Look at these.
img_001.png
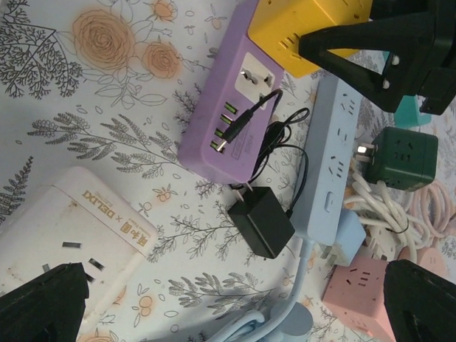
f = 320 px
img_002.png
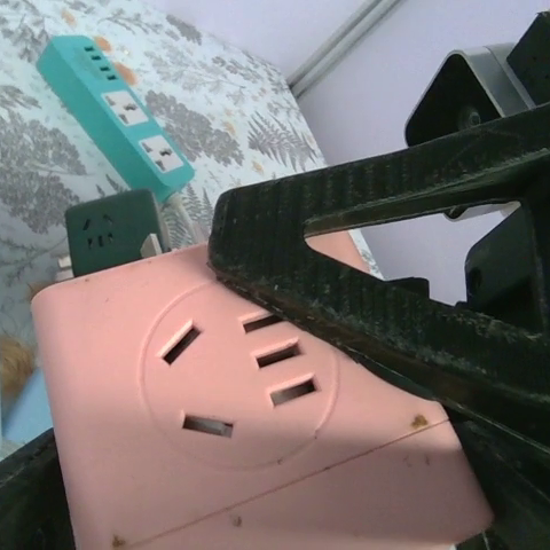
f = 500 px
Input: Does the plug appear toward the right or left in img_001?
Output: Right
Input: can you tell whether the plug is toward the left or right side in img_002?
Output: Left
